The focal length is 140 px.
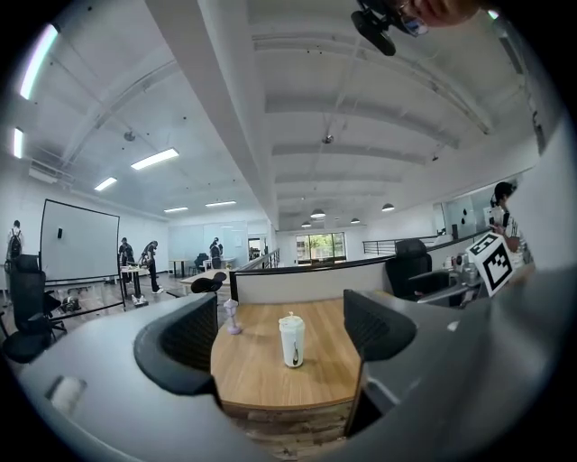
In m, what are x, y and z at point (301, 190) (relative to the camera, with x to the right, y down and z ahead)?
(0.690, -1.549, 5.455)

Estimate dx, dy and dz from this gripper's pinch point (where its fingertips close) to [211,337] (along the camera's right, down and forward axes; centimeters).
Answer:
(-5.4, 1.6, -4.5)

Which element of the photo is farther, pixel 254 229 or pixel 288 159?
pixel 254 229

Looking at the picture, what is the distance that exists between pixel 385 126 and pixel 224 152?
4.167 m

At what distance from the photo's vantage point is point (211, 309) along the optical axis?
2.89 inches

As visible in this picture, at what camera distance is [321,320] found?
0.693 meters

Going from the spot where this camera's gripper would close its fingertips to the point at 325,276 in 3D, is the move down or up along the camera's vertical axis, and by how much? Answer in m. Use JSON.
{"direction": "down", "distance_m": 0.340}

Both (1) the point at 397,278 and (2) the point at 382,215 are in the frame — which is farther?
(2) the point at 382,215

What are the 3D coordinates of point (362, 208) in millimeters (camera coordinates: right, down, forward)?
(4046, -1005, 6418)

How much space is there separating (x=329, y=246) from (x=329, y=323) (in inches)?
217.44

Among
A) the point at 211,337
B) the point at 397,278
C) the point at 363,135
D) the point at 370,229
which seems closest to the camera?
the point at 211,337

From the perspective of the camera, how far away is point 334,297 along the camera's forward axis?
1.005 m

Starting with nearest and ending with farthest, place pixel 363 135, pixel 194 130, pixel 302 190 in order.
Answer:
pixel 194 130 → pixel 363 135 → pixel 302 190

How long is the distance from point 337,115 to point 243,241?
5.178 metres

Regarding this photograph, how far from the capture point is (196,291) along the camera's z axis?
0.795 m

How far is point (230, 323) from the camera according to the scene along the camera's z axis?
64.4 centimetres

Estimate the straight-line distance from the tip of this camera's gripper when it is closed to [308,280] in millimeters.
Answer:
1013

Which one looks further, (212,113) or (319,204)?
(319,204)

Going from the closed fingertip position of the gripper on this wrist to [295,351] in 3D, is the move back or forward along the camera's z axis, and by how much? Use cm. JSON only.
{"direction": "forward", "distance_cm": 25.3}

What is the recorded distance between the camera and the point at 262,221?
19.149 ft

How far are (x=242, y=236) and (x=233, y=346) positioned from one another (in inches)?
208.55

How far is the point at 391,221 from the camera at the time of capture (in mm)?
5423

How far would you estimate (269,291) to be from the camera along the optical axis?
3.373 feet

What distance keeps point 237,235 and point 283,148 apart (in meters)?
3.829

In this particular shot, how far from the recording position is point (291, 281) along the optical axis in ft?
3.405

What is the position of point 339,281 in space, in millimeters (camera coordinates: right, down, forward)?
(449, 444, 1027)

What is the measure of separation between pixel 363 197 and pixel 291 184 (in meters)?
3.702
